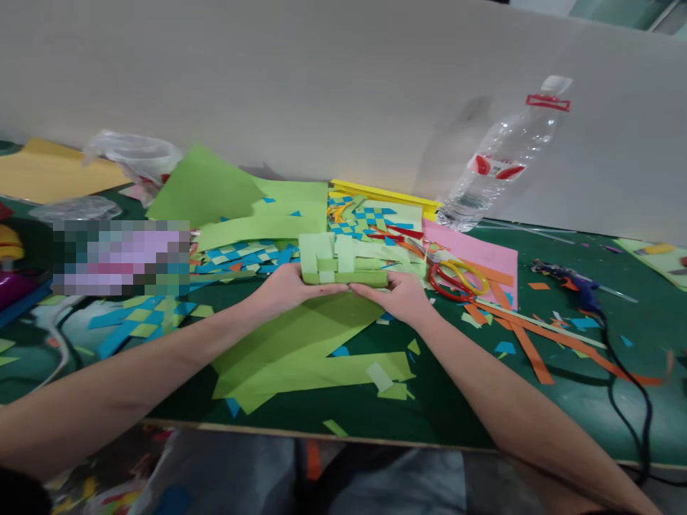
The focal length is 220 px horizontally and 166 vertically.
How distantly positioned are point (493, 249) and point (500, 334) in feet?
0.818

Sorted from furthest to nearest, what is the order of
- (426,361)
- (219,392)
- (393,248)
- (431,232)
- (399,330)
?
(431,232)
(393,248)
(399,330)
(426,361)
(219,392)

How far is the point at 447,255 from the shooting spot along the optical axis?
0.422 metres

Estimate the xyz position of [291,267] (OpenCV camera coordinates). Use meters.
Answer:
(-0.062, 0.016, 0.282)

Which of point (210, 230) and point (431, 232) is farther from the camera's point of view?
point (431, 232)

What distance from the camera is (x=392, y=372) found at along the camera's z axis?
259 mm

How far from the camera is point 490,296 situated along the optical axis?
0.356 meters

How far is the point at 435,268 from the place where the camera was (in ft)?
1.284

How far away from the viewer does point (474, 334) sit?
0.306 meters

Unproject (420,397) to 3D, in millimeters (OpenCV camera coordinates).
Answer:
(87, 209, 242)

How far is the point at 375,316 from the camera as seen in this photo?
1.045 ft

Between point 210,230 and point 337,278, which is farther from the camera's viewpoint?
point 210,230

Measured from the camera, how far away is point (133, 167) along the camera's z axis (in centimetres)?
39.4

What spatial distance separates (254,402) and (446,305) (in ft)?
0.948

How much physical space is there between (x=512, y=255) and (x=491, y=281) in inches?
4.94

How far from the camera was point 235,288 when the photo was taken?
1.135 ft

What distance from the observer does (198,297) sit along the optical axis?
331 millimetres

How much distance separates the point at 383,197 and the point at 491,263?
303mm

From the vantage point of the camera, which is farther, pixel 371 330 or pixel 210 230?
pixel 210 230

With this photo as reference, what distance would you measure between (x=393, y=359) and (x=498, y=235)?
453 mm

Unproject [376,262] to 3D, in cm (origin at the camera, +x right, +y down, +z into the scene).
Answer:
(4.4, 0.9, 29.3)

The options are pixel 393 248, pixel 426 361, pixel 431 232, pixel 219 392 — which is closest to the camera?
pixel 219 392

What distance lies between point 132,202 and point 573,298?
881mm
